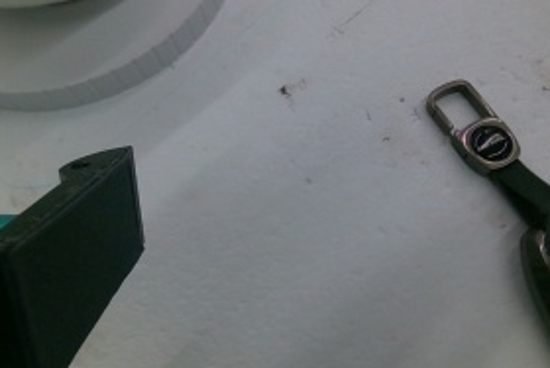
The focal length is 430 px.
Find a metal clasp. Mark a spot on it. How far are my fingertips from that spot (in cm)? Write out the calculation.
Where the fingertips would meet: at (337, 170), depth ≈ 11.4 cm
Metal clasp: at (484, 142), depth ≈ 16.9 cm
Ahead = object depth − fingertip depth = 16.9 − 11.4 = 5.5 cm
Right of the fingertips ≈ 6.3 cm
Down from the fingertips ≈ -0.7 cm
Straight-line distance = √(ahead² + right² + down²) = √(5.5² + 6.3² + (-0.7)²) = 8.4 cm
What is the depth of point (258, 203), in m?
0.172
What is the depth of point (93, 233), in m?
0.074
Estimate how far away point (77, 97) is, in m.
0.193
